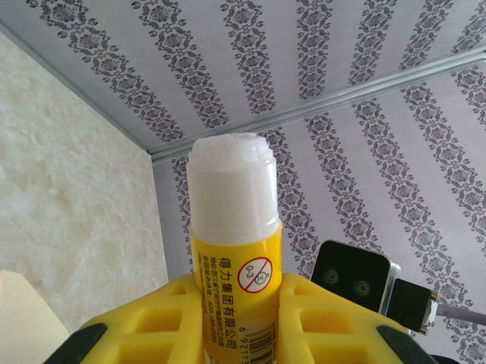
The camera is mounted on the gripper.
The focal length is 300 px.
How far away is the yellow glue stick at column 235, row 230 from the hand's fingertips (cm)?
Approximately 3.2 cm.
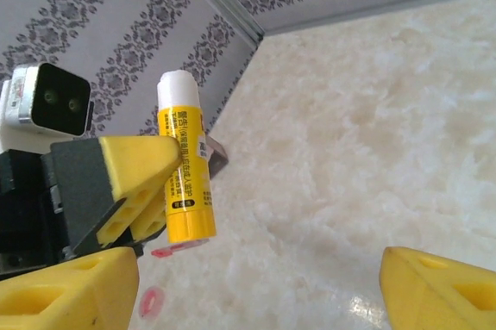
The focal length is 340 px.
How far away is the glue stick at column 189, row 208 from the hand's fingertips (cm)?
Approximately 8.5 cm.
